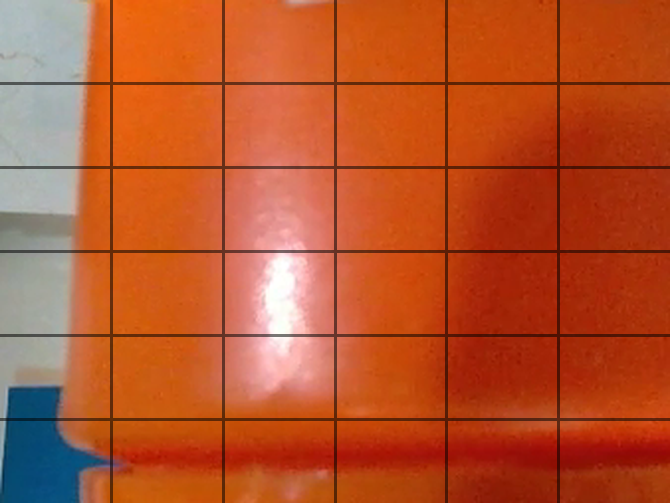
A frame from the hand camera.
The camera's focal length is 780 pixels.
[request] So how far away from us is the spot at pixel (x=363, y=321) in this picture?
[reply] 4.5 cm
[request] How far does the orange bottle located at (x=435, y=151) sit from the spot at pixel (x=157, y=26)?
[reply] 2.2 cm
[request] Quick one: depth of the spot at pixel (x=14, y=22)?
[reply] 45.5 cm
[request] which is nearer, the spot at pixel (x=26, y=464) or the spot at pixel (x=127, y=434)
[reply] The spot at pixel (x=127, y=434)
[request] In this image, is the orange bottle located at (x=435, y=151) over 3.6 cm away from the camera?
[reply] Yes
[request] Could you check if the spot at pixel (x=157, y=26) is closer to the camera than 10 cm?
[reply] Yes
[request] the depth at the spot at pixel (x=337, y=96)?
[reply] 4.9 cm
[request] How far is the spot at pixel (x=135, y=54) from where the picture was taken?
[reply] 5.7 cm
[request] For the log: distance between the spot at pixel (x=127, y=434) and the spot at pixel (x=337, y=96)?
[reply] 2.5 cm
